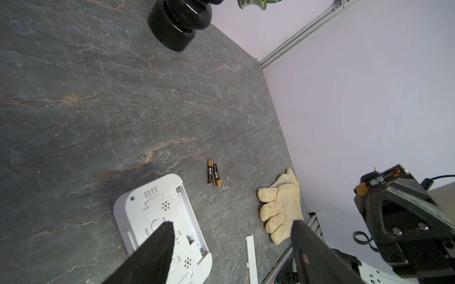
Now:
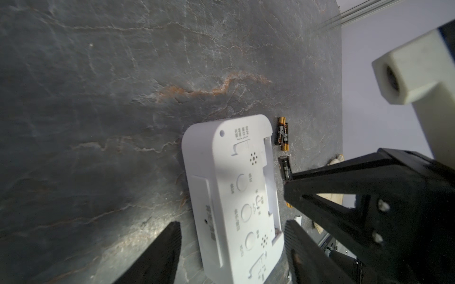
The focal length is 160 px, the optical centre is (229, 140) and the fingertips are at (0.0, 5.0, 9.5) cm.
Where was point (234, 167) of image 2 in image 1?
[146, 217]
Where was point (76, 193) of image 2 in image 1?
[32, 268]
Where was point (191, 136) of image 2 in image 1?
[117, 204]
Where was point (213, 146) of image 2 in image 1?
[125, 209]
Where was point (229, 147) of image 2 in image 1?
[140, 205]
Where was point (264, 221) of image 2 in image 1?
[185, 248]
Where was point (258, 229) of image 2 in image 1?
[179, 255]
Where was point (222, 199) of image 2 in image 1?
[138, 241]
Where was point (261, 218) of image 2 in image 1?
[180, 246]
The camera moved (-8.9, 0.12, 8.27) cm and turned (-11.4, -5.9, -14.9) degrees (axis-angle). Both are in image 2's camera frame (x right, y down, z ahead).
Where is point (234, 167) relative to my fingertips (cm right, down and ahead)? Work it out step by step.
In image 1: (146, 217)
Lens distortion: small
Without the rotation = (146, 217) rotated by (11.4, 5.9, 14.9) degrees = (159, 160)
Disparity in x = 159 - 234 = -75 px
Pixels from centre = 159 - 229 = -70 px
Depth = (focal length * move right - pixels from centre * move ahead) / disparity = (160 * (-8.9) - (-70) * 8.27) / (-75) = (-1424 - (-578.9)) / (-75) = -845.1 / (-75) = 11.3 cm
Right of the camera = (x - centre x) * depth / focal length = (234 - 229) * 11.3 / 160 = 0.4 cm
Down from the camera = (y - centre y) * depth / focal length = (167 - 140) * 11.3 / 160 = 1.9 cm
Offset = (right, down, depth) - fingertips = (0.4, 1.9, 11.3) - (0.0, 5.0, 9.5) = (0.4, -3.1, 1.8) cm
Is that point where the fingertips would close? no
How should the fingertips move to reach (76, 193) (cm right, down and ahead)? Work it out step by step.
In image 1: (32, 268)
Lens distortion: small, but non-square pixels can throw off triangulation
Depth by eye: about 9.1 cm
Right of the camera: about -8.7 cm
Down from the camera: about 2.8 cm
Offset = (right, down, depth) - fingertips = (-8.7, 2.8, 9.1) - (0.0, 5.0, 9.5) = (-8.7, -2.2, -0.4) cm
Is that point where the fingertips would close? no
